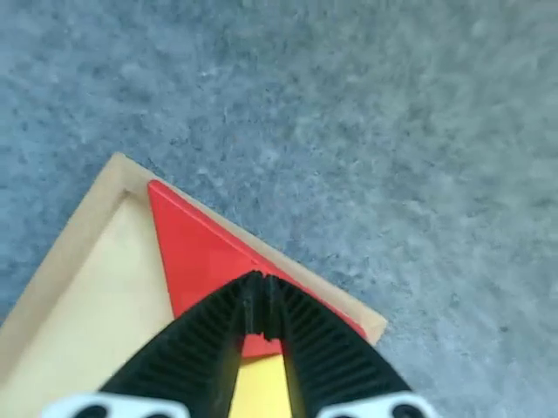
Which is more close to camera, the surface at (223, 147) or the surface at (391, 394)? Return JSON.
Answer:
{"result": "surface at (391, 394)"}
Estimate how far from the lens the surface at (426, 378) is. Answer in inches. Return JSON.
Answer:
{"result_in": 6.4}
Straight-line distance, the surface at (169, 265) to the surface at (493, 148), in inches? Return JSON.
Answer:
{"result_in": 5.5}
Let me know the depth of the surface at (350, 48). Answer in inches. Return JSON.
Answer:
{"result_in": 6.3}
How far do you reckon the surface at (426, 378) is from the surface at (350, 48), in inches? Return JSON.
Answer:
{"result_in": 5.5}
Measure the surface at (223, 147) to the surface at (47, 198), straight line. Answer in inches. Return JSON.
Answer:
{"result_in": 2.8}
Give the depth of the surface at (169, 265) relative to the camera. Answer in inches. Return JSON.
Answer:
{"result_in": 5.7}
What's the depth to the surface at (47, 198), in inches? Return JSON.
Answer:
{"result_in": 6.0}
